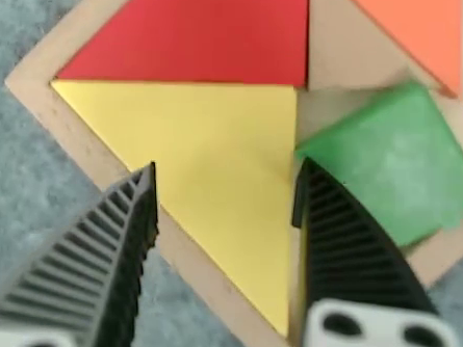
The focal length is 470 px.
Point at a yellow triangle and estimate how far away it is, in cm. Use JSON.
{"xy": [210, 150], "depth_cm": 13.1}
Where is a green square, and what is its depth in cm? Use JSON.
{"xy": [397, 160], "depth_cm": 12.3}
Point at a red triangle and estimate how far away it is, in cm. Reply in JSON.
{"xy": [221, 4], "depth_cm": 12.9}
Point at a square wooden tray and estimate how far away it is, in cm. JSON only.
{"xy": [26, 85], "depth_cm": 13.5}
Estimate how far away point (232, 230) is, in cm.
13.1
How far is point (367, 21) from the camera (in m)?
0.127
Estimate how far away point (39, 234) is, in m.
0.144
